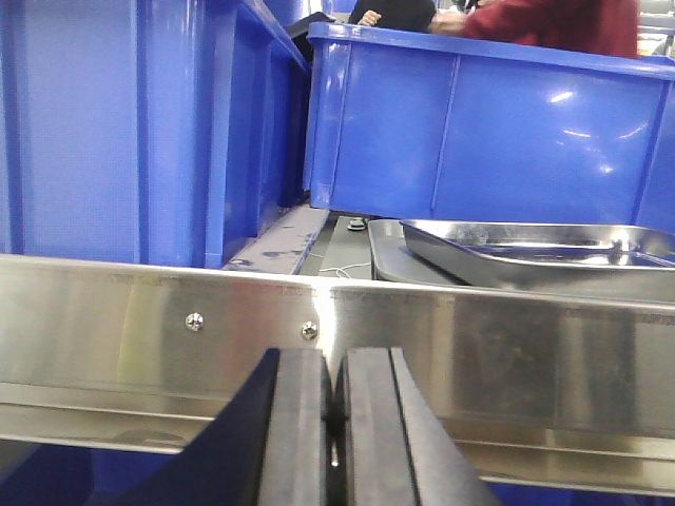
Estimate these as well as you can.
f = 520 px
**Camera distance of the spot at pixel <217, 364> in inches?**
I'd estimate 9.8 inches.

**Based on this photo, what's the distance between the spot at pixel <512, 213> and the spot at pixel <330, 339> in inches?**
I get 13.2 inches.

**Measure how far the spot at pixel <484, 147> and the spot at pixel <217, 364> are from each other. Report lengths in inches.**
I'd say 14.2 inches.

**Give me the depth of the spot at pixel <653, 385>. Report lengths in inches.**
9.6 inches from the camera.

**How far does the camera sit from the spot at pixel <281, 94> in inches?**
I'd say 19.8 inches.

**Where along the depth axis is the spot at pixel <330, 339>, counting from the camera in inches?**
9.8 inches from the camera.

